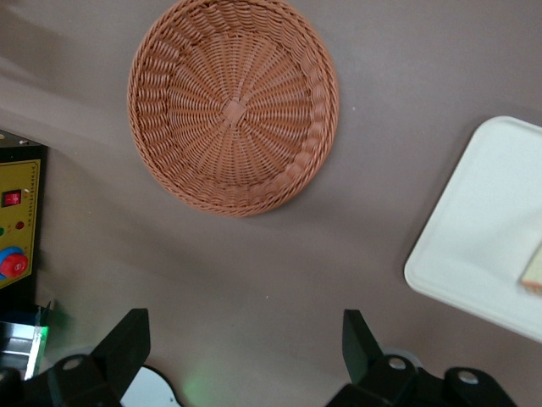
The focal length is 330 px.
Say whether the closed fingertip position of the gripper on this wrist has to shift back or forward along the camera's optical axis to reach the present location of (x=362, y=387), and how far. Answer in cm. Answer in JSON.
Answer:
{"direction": "back", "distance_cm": 7.6}

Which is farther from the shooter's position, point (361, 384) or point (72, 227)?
point (72, 227)

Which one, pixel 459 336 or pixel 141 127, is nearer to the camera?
pixel 141 127

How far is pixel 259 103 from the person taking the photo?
18.52 inches

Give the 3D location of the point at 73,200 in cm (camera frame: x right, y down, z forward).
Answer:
(-35.9, -1.3, 58.6)

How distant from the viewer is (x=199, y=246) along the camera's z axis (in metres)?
0.558

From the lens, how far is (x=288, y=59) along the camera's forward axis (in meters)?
0.448

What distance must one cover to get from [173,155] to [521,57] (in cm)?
48.3

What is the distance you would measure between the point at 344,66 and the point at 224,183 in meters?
0.238

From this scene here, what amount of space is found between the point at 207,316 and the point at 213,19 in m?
0.473

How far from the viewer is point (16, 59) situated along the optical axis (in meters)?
0.542

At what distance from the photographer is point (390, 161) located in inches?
18.29

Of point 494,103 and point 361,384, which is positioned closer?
point 361,384

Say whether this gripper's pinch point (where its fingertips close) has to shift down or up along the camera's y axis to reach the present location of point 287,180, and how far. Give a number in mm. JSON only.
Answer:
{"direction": "up", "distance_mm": 92}

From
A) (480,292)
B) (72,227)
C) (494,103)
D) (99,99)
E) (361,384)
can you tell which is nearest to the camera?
(361,384)

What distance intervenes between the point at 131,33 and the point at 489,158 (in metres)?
0.546

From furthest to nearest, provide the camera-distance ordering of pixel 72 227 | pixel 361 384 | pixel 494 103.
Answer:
pixel 72 227, pixel 494 103, pixel 361 384

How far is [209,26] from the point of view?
0.447m

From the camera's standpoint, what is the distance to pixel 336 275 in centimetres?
52.2

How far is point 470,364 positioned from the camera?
1.683ft

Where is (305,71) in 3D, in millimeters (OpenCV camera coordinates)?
(43, -184, 443)

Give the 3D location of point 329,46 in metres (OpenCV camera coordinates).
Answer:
(0.076, -0.220, 0.445)

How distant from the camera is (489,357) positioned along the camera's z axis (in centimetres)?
50.4

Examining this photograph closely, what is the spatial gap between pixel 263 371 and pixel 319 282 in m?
0.208

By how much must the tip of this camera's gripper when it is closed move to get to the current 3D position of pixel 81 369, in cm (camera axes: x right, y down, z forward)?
(-4.7, -0.2, -6.2)

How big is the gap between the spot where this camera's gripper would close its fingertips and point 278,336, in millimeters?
441

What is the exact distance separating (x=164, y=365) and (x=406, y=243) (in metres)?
0.504
